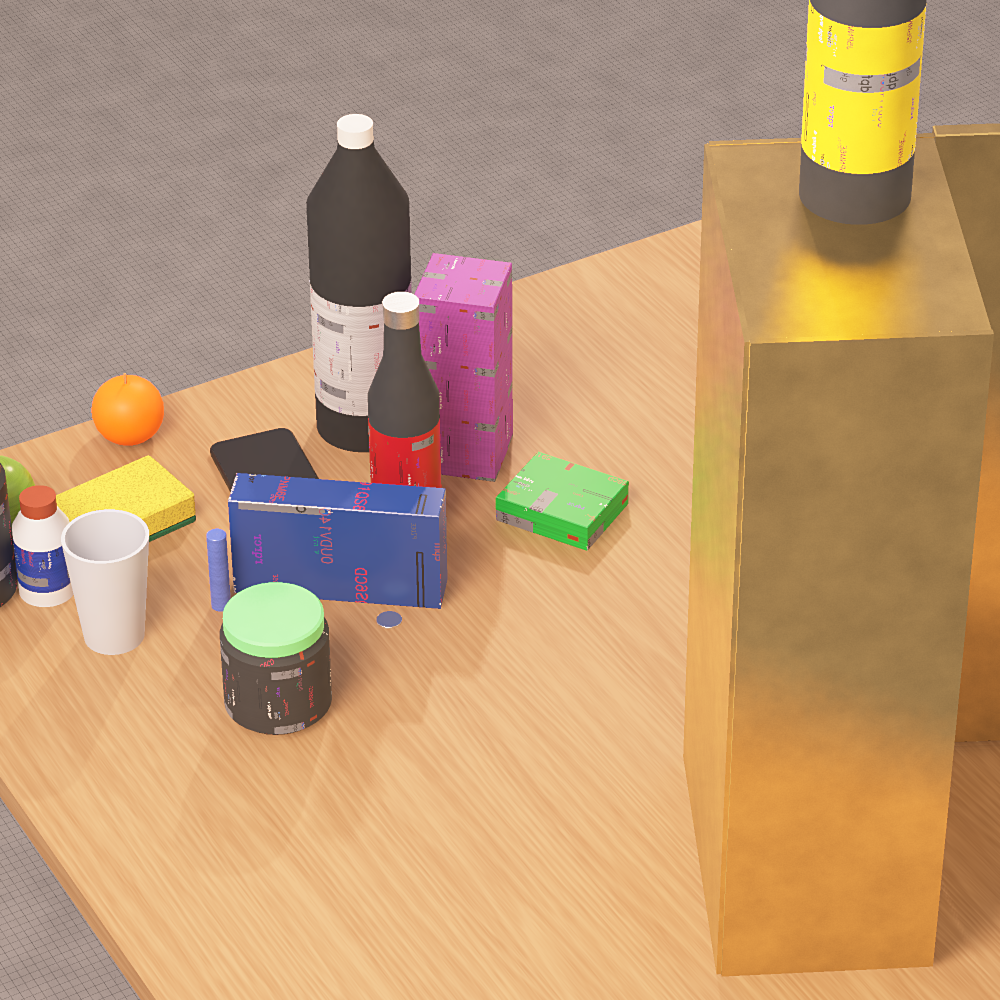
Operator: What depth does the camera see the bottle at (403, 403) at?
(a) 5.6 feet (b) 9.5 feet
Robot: b
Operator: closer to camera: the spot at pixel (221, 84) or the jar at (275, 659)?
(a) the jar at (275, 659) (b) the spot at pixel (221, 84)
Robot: a
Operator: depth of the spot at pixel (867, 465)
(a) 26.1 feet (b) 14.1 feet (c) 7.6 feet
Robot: c
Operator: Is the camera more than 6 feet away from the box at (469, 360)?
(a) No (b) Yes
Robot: b
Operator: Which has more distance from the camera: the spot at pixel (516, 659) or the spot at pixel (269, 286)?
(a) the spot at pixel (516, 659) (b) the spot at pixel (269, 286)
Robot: b
